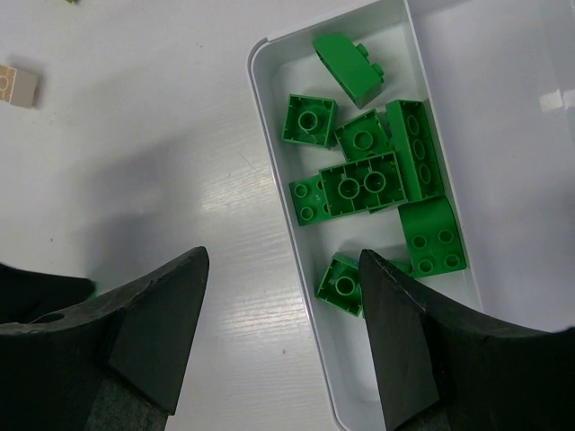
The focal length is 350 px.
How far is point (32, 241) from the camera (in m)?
0.34
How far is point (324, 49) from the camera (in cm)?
22.1
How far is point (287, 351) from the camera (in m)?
0.28
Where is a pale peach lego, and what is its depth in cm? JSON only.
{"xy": [18, 85], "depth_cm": 30.9}
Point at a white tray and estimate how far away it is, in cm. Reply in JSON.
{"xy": [278, 162], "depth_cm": 23.5}
